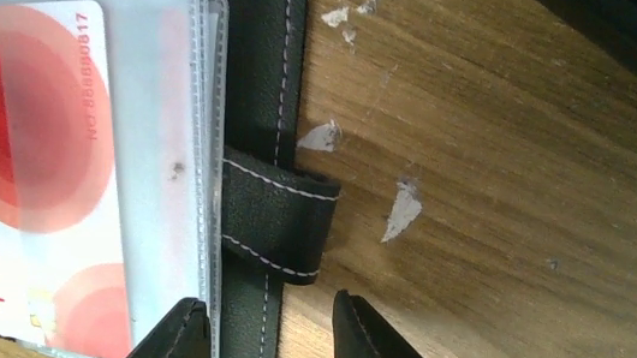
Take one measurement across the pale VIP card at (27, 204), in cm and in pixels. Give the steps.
Real size ≈ 8.5 cm
Edge pixels: (11, 5), (39, 344)
Size in pixels = √((39 − 11)² + (344 − 5)²) = 340 px
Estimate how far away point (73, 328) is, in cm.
11.8
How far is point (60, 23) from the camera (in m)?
0.10
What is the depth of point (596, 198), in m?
0.09
